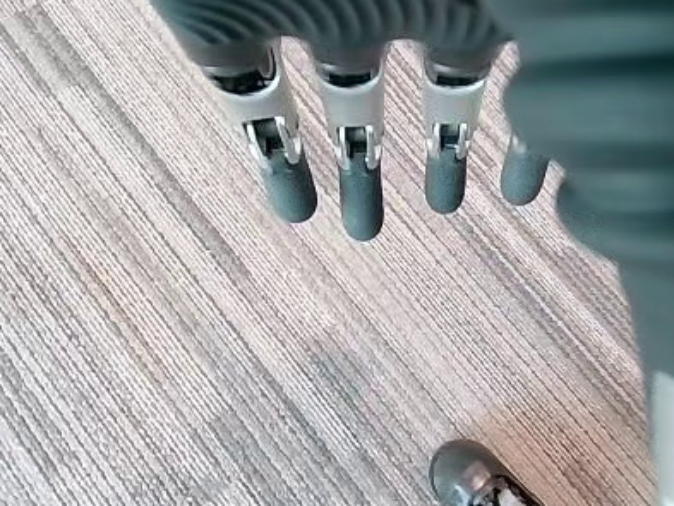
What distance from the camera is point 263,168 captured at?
15.8 cm

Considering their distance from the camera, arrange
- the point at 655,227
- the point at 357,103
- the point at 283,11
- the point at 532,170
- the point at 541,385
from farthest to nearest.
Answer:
the point at 541,385
the point at 532,170
the point at 357,103
the point at 283,11
the point at 655,227

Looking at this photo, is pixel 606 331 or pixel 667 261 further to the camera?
pixel 606 331

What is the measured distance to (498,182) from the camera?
50.9cm

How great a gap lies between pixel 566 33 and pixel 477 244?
455mm

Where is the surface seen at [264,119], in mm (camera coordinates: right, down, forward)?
(-17, -33, 136)

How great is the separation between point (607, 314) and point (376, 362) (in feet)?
0.727

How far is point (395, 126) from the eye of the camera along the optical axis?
0.533 m

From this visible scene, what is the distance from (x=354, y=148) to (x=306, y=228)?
1.141 ft

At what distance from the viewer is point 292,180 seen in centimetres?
16.4

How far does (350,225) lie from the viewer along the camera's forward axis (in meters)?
0.187

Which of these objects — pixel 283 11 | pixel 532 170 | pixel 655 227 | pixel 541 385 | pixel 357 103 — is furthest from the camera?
pixel 541 385

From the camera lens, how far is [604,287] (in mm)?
465

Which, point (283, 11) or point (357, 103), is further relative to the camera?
point (357, 103)

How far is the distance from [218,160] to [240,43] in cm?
44.3

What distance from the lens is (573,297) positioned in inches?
18.22

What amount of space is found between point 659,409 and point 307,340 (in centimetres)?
41.9

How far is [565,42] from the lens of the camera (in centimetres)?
4.8

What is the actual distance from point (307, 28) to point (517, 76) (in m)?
0.042

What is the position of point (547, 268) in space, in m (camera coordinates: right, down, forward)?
(0.202, 0.014, 0.475)

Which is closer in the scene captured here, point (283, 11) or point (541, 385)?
point (283, 11)

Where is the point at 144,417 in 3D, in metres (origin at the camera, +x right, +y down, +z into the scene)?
(-0.161, 0.140, 0.447)

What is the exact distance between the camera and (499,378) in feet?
1.447
